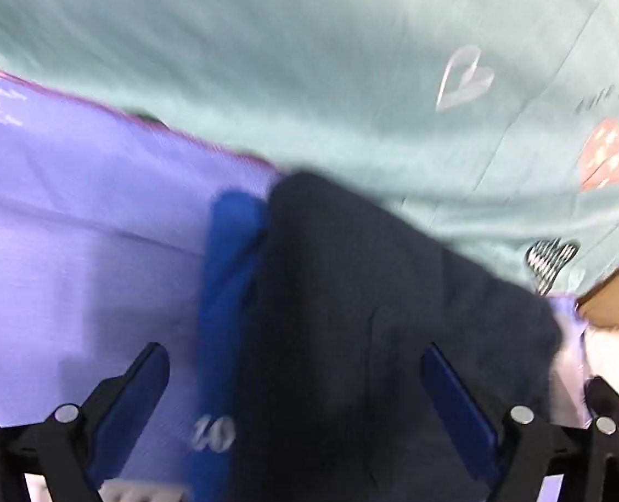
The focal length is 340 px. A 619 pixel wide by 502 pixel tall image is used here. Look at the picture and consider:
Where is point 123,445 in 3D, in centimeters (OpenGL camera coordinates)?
(-5.1, -5.4, -7.2)

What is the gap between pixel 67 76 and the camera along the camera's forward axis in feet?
0.593

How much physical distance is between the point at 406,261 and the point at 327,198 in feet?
0.160

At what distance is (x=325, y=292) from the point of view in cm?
13.5

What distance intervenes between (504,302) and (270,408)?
0.464 ft

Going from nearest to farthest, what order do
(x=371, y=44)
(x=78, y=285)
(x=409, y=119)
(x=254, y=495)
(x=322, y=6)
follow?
1. (x=254, y=495)
2. (x=78, y=285)
3. (x=322, y=6)
4. (x=371, y=44)
5. (x=409, y=119)

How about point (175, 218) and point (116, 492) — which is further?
point (175, 218)

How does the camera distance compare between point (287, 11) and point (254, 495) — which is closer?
point (254, 495)

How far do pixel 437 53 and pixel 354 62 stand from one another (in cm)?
6.2

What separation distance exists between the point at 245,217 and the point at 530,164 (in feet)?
0.913

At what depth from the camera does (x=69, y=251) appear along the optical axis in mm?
149

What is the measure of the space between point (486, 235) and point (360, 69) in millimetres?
247

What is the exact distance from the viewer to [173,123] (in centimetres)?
22.2

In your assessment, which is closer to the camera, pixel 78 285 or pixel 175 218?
pixel 78 285

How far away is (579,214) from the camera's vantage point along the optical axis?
14.73 inches

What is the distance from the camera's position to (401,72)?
0.211 metres

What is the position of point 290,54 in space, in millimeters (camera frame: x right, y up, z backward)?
(-11, 130, -197)

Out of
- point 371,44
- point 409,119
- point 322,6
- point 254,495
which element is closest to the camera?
point 254,495

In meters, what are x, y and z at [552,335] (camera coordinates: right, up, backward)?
(0.159, -0.054, -0.173)

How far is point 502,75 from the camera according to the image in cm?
21.3

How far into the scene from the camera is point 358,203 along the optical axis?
16.2 cm

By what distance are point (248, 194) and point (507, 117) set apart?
0.755 feet

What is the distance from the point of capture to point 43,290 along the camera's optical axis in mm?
131
